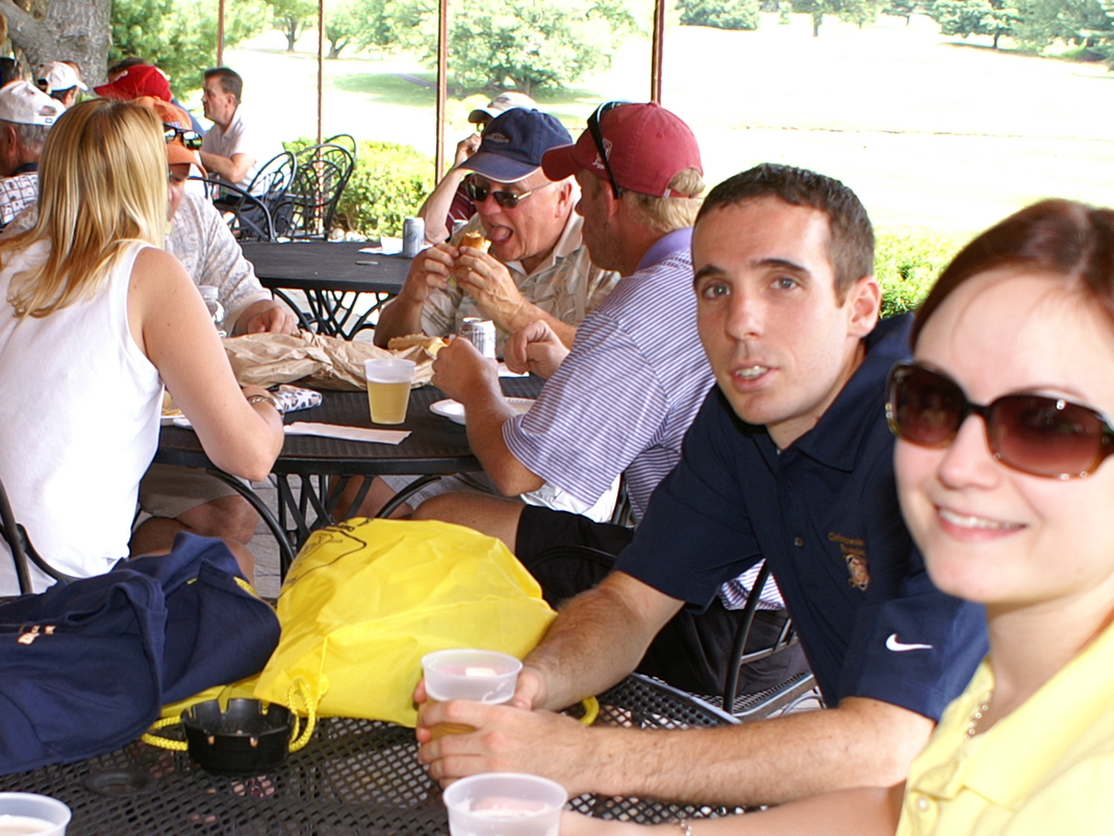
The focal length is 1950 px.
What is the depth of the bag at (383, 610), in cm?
192.7
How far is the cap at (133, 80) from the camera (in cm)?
670.0
